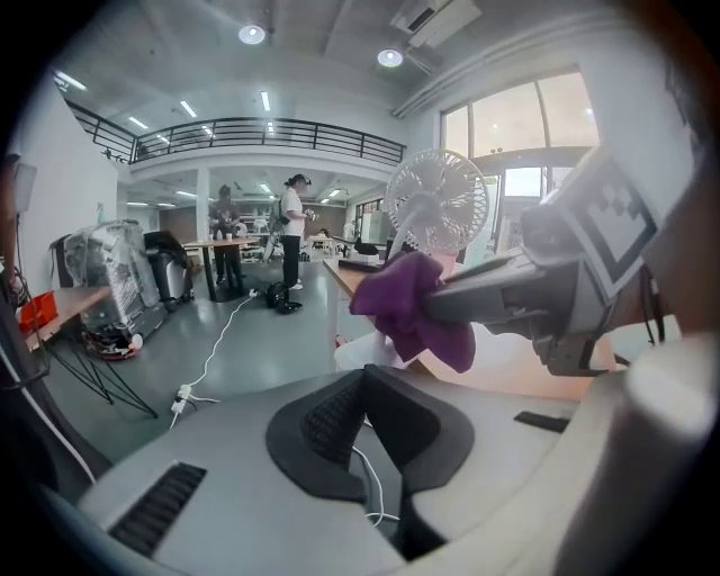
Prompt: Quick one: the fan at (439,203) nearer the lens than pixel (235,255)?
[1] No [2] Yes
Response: 2

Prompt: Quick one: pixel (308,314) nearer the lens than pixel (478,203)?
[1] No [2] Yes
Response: 1

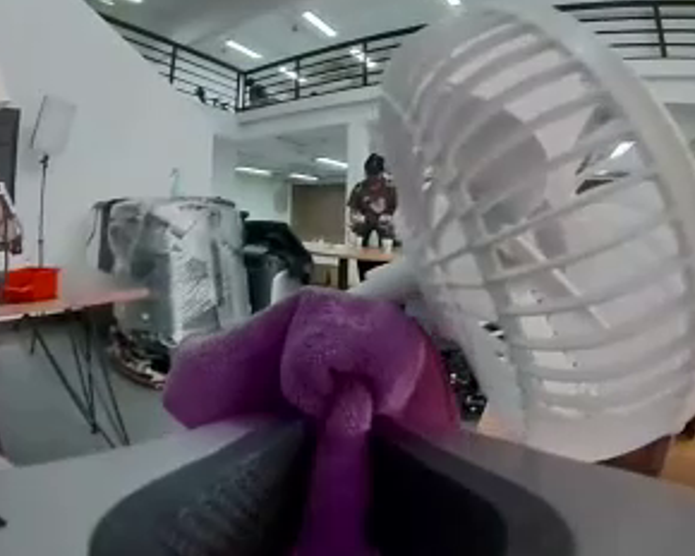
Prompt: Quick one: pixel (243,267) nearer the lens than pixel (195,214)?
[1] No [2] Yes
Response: 1

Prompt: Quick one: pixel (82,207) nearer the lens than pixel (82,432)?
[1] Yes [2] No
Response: 2

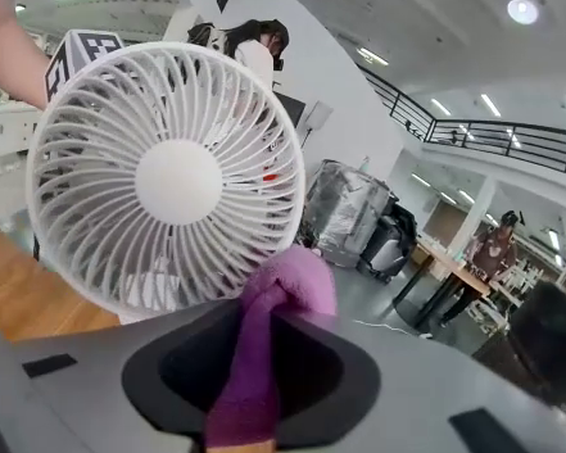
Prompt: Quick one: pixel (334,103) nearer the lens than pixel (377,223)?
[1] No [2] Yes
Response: 1

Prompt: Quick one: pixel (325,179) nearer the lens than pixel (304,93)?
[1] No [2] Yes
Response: 2

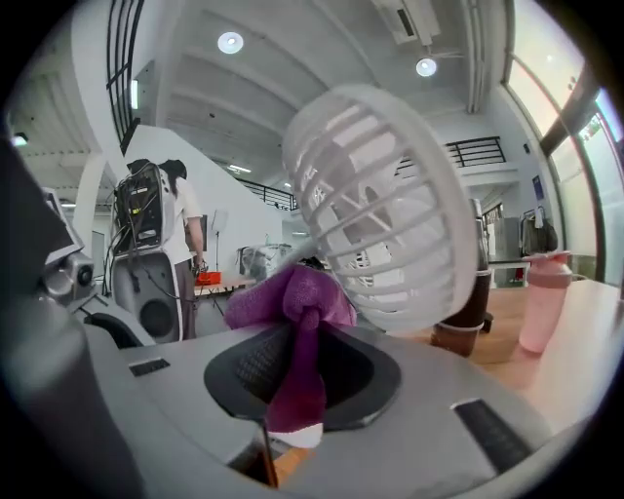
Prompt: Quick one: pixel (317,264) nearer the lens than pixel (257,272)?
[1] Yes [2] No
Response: 2

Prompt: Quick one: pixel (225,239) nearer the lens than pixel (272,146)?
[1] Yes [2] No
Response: 1

